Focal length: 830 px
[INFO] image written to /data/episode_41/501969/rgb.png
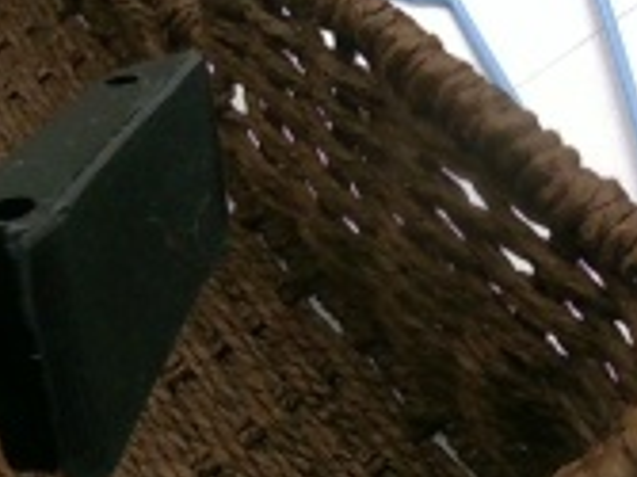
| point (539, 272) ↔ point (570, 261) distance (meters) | 0.008 |
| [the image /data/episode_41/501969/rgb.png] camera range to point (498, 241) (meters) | 0.129 |
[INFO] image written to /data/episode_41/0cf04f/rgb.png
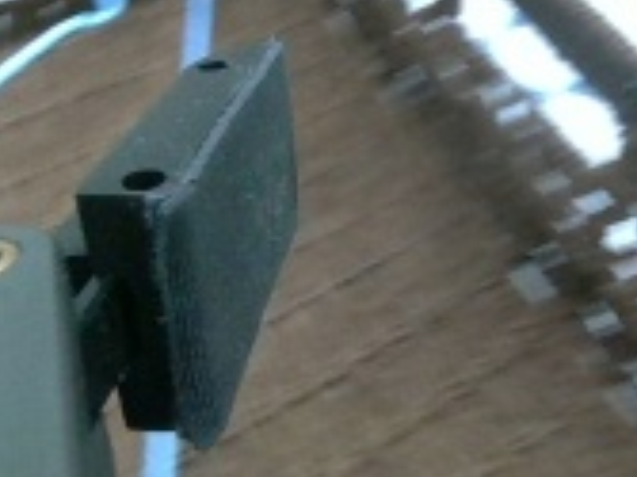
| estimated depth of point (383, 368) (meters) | 0.271 |
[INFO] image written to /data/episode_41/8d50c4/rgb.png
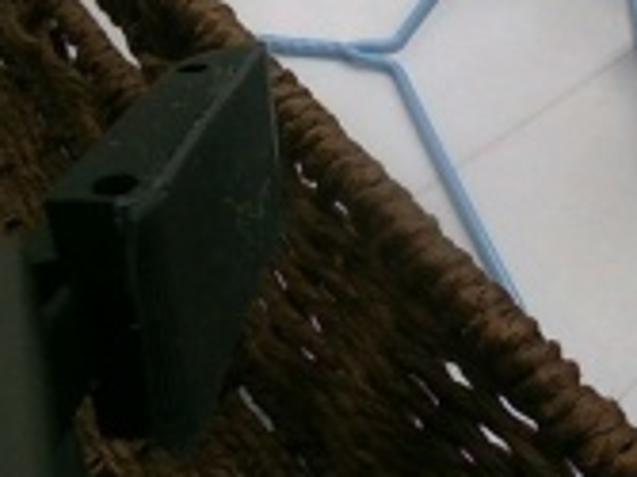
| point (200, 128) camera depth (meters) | 0.090 |
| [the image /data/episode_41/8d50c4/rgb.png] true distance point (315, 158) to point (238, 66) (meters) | 0.037 |
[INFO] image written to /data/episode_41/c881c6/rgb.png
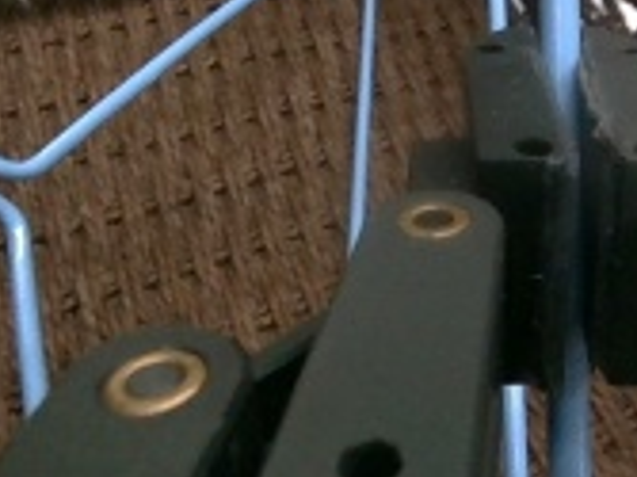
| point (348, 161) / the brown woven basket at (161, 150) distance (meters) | 0.061 |
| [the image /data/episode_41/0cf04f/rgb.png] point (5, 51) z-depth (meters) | 0.355 |
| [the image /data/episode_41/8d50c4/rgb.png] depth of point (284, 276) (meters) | 0.172 |
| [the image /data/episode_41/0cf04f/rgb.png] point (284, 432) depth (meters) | 0.262 |
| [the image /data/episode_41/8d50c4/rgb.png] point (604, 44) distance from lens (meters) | 0.314 |
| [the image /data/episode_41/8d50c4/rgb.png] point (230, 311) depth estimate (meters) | 0.099 |
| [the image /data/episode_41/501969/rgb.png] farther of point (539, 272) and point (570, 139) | point (570, 139) |
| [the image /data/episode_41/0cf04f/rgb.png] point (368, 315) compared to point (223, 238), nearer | point (223, 238) |
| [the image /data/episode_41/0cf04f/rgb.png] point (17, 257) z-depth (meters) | 0.078 |
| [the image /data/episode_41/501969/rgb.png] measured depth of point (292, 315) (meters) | 0.231 |
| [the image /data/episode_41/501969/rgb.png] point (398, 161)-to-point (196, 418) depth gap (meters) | 0.074 |
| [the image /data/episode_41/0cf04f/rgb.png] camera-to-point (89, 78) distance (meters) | 0.346 |
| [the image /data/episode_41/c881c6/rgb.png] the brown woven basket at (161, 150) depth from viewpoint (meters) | 0.288 |
